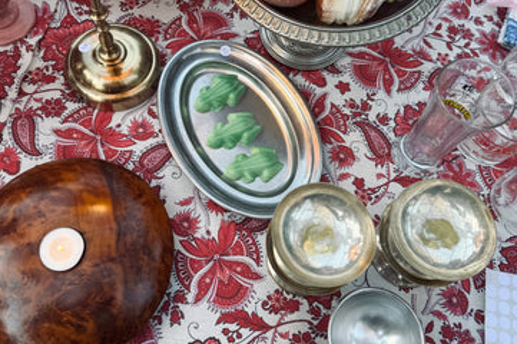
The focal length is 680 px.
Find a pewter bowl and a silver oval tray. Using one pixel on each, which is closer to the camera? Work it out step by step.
Pewter bowl: pixel (302, 19), depth ≈ 62.5 cm
Silver oval tray: pixel (255, 101), depth ≈ 71.4 cm
Depths: 62.5 < 71.4
Closer to the camera: pewter bowl
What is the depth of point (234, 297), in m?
0.641
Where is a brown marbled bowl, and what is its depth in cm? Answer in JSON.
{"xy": [80, 290], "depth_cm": 57.9}
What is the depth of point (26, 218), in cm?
60.7
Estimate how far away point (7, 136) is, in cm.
70.4
